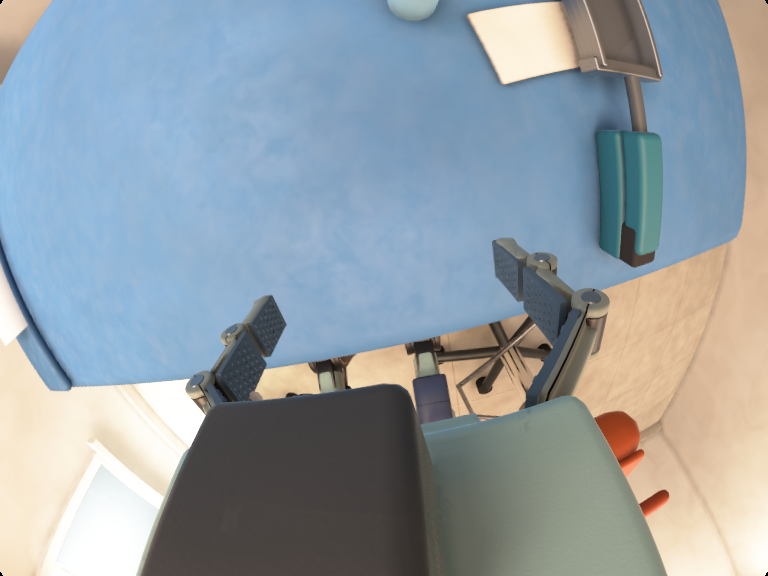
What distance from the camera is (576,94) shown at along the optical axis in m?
0.257

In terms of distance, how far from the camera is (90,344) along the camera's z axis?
0.443 metres

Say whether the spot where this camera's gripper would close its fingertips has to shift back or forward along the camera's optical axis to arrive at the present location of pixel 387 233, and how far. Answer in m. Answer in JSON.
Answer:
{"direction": "forward", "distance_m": 0.176}

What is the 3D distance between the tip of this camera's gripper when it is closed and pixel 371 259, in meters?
0.195

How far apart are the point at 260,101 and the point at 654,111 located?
0.578 meters

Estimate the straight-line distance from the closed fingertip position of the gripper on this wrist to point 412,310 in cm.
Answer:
23.2

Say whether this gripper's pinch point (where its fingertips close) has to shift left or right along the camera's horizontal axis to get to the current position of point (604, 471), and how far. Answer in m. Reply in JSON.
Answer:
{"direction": "right", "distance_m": 0.035}

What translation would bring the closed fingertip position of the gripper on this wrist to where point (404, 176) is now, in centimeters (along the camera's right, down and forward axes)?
(2.5, -12.8, 14.4)

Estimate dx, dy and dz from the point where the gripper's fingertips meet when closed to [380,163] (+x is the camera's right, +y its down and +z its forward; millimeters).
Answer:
(-3, -141, 137)

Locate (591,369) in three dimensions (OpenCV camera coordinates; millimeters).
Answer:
(1348, 530, 1480)

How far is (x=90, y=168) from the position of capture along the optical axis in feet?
0.892

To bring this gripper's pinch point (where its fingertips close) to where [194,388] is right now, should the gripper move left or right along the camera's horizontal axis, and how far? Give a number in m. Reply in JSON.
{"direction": "left", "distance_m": 0.082}

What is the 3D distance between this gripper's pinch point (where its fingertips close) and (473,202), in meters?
0.219

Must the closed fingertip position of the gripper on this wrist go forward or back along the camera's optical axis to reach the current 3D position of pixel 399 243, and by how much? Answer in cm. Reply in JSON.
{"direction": "forward", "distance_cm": 18.2}

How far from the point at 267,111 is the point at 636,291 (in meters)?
1.880

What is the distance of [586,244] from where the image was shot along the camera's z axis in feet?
1.160

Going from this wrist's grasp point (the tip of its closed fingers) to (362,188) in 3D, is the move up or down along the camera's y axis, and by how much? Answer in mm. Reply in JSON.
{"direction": "up", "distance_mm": 115}

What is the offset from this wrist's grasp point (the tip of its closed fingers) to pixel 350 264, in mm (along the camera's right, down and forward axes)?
(-42, -28, 194)

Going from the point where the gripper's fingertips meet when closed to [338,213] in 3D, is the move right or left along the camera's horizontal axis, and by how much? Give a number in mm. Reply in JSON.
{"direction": "left", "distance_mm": 54}

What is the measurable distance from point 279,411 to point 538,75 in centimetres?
40.0
